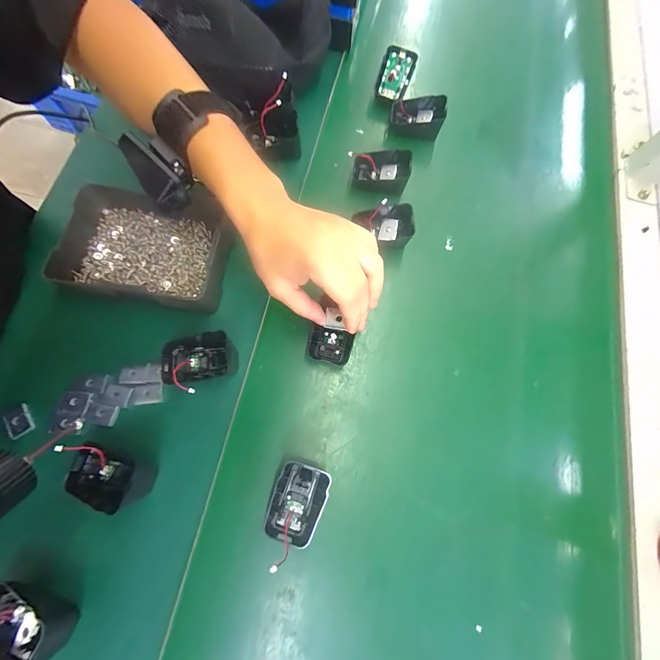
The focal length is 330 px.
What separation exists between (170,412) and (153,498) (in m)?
0.083

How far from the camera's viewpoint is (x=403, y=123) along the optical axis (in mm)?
433

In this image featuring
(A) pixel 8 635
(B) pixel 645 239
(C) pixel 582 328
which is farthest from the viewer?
(B) pixel 645 239

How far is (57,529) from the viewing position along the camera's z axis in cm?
29.2

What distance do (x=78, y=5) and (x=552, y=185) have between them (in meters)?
0.524

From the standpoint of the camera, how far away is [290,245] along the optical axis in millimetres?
246

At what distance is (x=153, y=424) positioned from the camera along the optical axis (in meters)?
0.325

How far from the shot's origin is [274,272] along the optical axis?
26.7 centimetres

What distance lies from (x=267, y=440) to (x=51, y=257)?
0.298m

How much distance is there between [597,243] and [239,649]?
0.574 metres

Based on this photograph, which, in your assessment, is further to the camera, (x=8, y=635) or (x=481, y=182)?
(x=481, y=182)

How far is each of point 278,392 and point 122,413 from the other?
0.152m

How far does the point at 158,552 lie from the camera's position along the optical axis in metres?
0.313

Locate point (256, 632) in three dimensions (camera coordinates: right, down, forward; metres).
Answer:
(-0.064, 0.262, 0.284)

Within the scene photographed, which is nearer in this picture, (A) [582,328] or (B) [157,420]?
(B) [157,420]

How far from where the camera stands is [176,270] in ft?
1.146

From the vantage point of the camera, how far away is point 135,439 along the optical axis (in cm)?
31.8

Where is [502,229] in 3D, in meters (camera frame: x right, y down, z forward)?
(0.225, -0.132, 0.428)

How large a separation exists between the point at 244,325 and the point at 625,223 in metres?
0.498

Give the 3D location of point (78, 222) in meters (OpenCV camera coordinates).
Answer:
(-0.270, -0.116, 0.352)

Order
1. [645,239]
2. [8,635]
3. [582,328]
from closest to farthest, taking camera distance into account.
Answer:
[8,635]
[582,328]
[645,239]

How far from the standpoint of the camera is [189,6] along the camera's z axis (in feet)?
1.284
